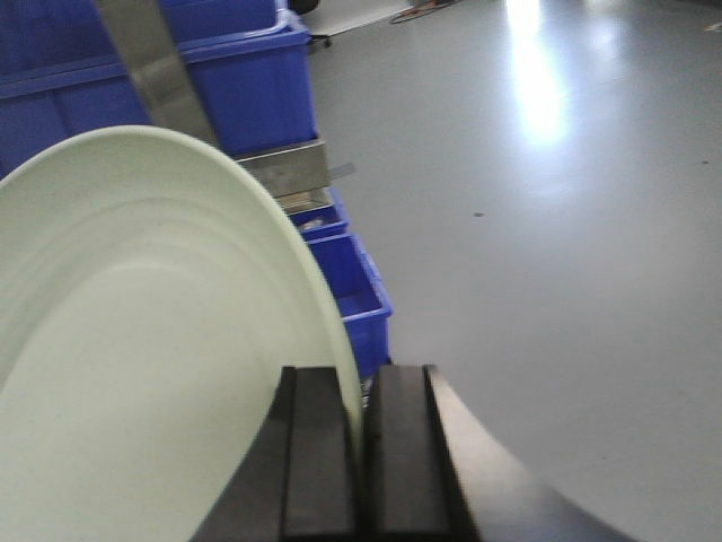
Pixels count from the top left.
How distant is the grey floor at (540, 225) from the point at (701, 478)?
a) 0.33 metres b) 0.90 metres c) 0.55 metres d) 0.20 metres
b) 0.90 metres
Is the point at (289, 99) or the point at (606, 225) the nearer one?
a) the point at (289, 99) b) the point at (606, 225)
a) the point at (289, 99)
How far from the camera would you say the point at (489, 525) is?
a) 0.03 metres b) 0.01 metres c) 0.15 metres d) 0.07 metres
d) 0.07 metres
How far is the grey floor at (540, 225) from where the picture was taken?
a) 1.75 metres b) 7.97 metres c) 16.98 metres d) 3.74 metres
a) 1.75 metres
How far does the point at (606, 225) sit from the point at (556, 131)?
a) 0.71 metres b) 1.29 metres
a) 0.71 metres
